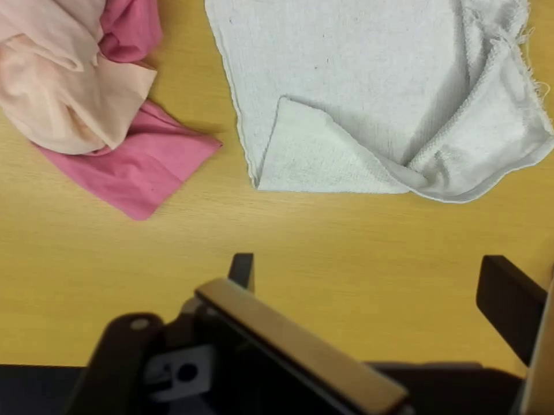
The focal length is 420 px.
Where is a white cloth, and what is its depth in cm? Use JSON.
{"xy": [382, 85], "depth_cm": 49.9}
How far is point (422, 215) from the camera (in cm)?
61.4
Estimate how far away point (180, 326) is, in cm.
11.1
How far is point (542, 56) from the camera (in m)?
0.498
